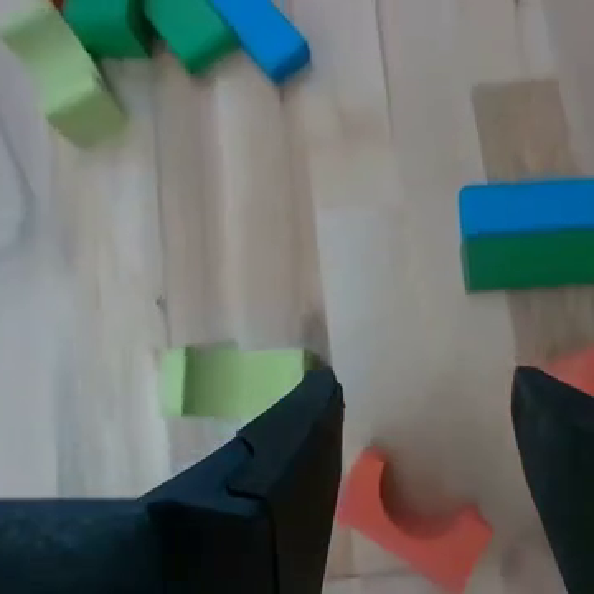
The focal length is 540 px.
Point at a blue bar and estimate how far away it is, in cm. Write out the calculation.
Position in the image: (576, 203)
Edge pixels: (539, 181), (543, 231)
Apparent size = √((543 − 539)² + (231 − 181)²) = 50 px
True size ≈ 2.4 cm
Depth = focal length × true size / apparent size = 540 × 2.4 / 50 = 25.9 cm
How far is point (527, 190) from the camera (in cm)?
25.4
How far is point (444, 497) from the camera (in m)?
0.243
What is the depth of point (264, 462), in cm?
6.6
